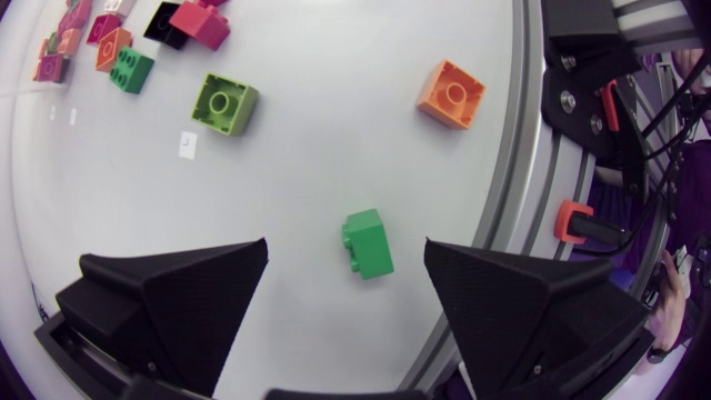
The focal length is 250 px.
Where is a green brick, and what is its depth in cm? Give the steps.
Pixel: (363, 231)
Edges: (348, 249), (386, 239)
Size in pixels = √((386 - 348)² + (249 - 239)²) = 39 px
Physical size ≈ 2.1 cm
Distance from the camera = focal length × physical size / size in pixels = 250 × 2.1 / 39 = 13.5 cm
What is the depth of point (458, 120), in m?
0.131
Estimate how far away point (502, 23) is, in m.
0.142
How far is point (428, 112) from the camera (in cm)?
14.7
